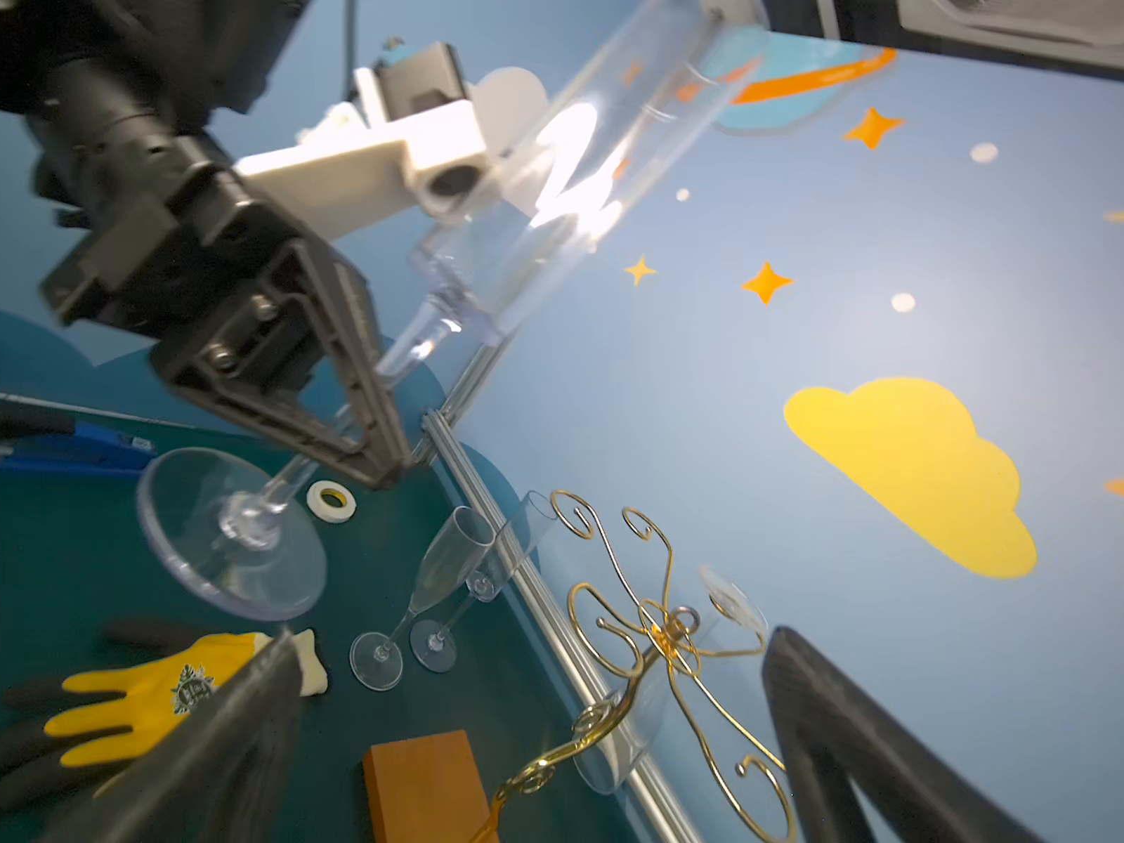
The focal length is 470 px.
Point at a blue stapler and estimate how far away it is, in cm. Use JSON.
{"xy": [34, 437], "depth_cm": 50.5}
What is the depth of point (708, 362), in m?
0.690
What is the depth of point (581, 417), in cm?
81.5
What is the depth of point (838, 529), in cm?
55.0
